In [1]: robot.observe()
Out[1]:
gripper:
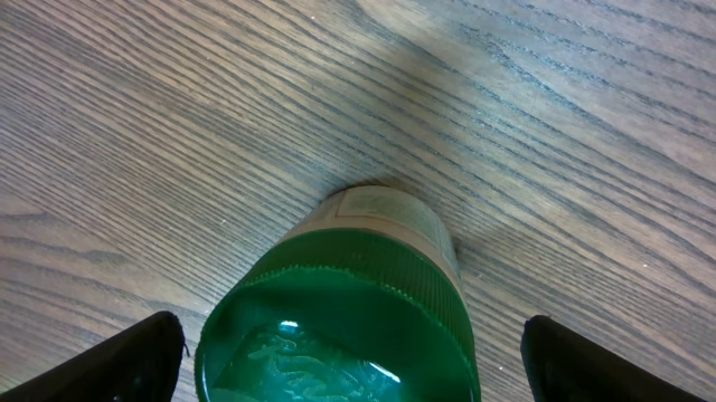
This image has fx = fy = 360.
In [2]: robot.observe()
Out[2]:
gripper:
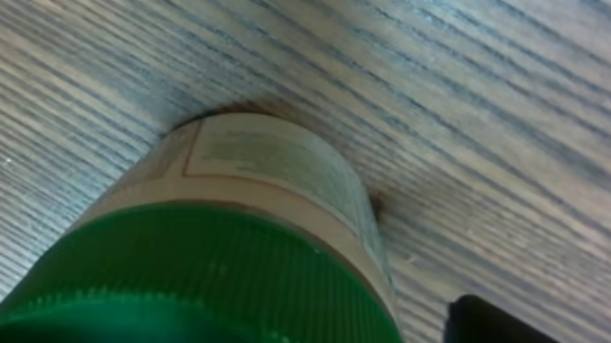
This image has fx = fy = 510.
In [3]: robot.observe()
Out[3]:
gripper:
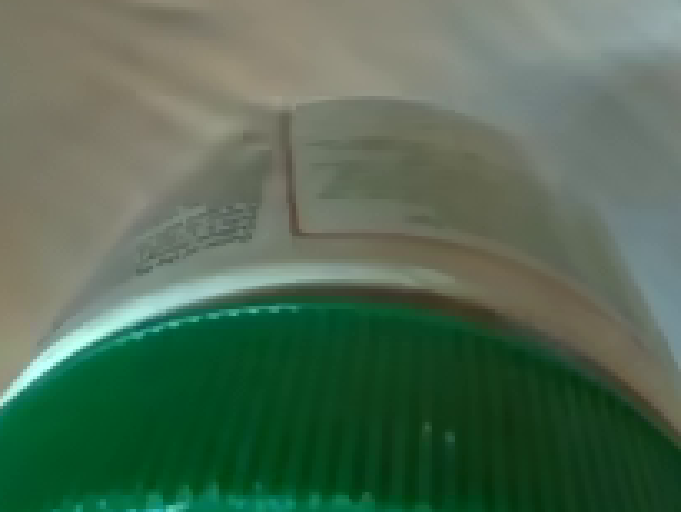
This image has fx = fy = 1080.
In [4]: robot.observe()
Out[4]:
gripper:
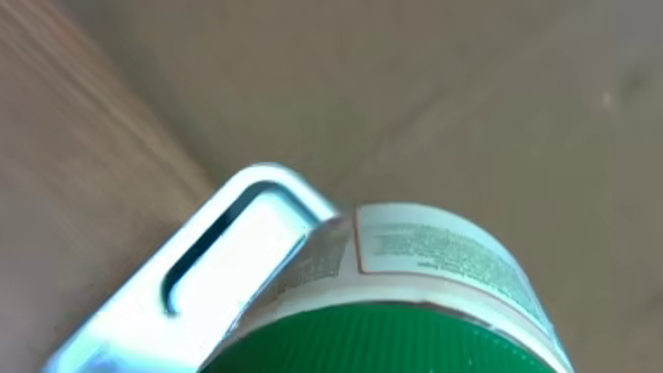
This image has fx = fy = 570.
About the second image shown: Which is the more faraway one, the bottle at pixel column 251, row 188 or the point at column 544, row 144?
the point at column 544, row 144
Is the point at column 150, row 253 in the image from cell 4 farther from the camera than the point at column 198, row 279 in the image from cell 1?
yes
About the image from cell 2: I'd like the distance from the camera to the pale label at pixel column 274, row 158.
9.9 cm
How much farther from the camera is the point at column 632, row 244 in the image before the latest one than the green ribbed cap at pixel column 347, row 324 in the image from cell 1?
17.3 cm
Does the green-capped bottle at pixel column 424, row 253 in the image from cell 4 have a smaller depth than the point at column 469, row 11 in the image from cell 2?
yes
